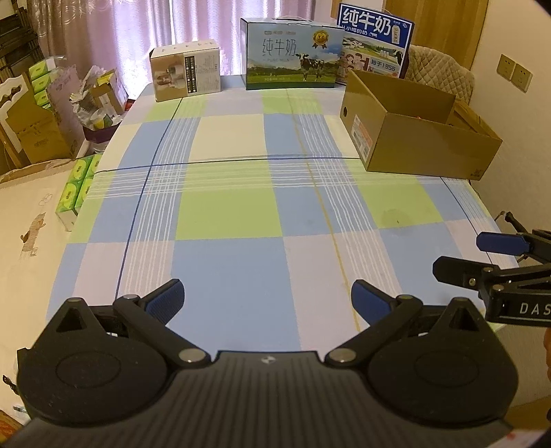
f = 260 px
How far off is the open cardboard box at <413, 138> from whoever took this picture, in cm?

It's roughly 38.5 cm from the lens.

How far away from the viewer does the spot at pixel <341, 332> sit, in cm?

Around 26.4 cm.

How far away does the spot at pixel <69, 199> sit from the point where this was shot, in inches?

Depth: 23.9 in.

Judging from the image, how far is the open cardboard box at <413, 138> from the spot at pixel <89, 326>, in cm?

Approximately 48.2 cm.

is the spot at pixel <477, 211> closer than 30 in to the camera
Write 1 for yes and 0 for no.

1

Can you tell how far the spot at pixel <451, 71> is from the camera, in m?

0.679 m, roughly.

